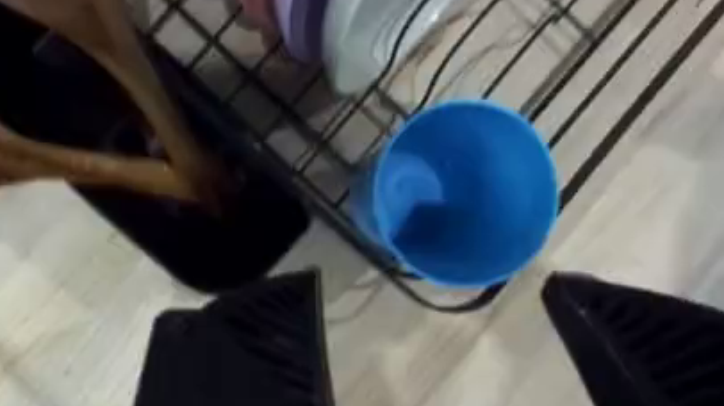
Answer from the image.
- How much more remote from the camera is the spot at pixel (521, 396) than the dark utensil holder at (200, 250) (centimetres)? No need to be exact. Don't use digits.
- thirteen centimetres
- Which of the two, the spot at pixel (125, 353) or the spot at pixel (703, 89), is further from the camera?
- the spot at pixel (703, 89)
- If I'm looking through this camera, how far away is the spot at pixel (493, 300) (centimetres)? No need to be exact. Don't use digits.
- forty centimetres
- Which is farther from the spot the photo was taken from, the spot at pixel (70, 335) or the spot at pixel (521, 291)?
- the spot at pixel (521, 291)
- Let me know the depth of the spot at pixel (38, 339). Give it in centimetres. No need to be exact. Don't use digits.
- thirty-three centimetres
